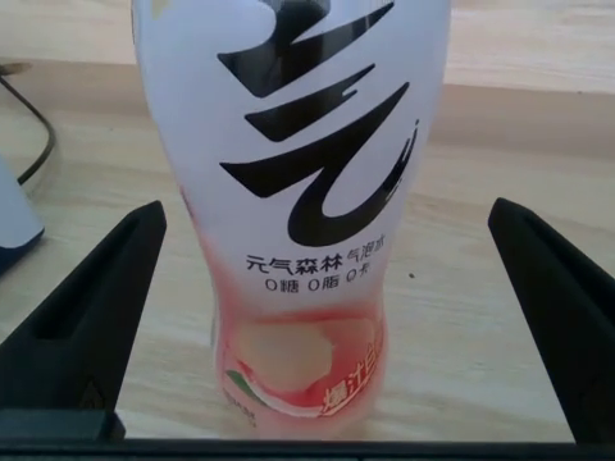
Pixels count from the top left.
Depth-wise, pixel <422, 282> exceeds the bottle at <300, 204> by 16 centimeters.
The 3D distance between pixel <446, 138> and the bottle at <300, 204> comes to 33 centimeters.
Pixel <446, 138> appears at a camera distance of 38 centimeters.
From the viewpoint of this photo, pixel <155, 383> is 20 centimeters away.
Pixel <438, 375> lies at roughly 20 centimeters from the camera.
